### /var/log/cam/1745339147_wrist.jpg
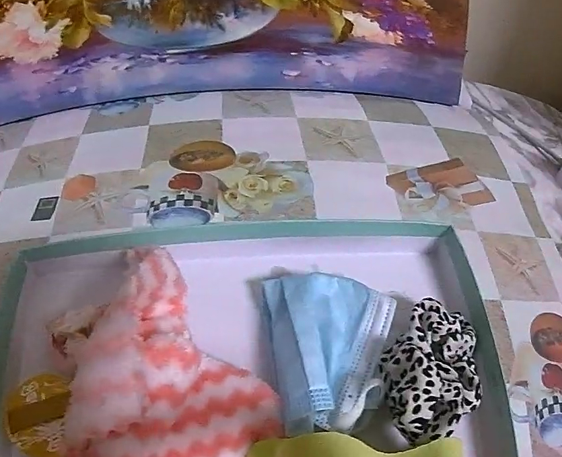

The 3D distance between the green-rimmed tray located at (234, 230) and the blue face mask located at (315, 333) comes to 9 centimetres.
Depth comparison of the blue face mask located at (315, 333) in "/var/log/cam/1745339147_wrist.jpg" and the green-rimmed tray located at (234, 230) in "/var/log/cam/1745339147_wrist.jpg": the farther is the green-rimmed tray.
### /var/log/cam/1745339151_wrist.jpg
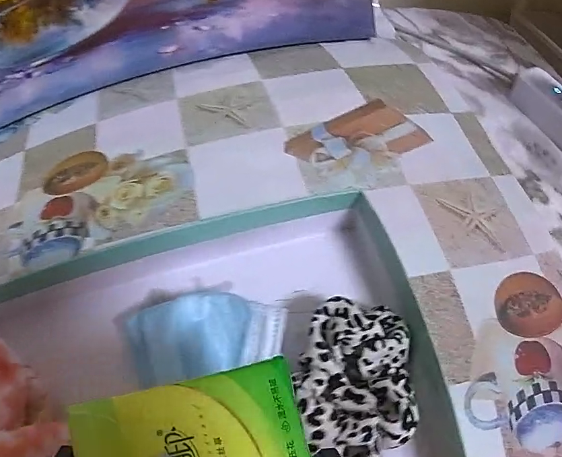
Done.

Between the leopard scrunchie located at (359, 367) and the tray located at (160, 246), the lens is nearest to the leopard scrunchie.
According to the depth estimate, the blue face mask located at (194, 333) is 17 centimetres from the camera.
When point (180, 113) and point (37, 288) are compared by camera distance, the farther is point (180, 113).
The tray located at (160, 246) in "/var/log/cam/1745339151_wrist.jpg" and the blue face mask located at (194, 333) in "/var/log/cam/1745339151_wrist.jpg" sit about 6 centimetres from each other.
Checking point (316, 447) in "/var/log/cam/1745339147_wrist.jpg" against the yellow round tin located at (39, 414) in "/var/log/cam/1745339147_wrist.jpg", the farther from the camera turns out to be the yellow round tin located at (39, 414) in "/var/log/cam/1745339147_wrist.jpg".
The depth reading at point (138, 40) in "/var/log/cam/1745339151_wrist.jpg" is 32 centimetres.
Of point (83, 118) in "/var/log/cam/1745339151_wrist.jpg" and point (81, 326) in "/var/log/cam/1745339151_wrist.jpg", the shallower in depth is point (81, 326) in "/var/log/cam/1745339151_wrist.jpg".
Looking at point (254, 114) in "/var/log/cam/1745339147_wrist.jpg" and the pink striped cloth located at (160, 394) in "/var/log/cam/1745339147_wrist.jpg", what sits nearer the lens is the pink striped cloth located at (160, 394) in "/var/log/cam/1745339147_wrist.jpg".
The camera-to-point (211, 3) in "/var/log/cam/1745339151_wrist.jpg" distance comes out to 31 centimetres.
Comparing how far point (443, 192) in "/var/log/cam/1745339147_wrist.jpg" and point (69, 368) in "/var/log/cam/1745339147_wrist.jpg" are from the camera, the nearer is point (69, 368) in "/var/log/cam/1745339147_wrist.jpg".
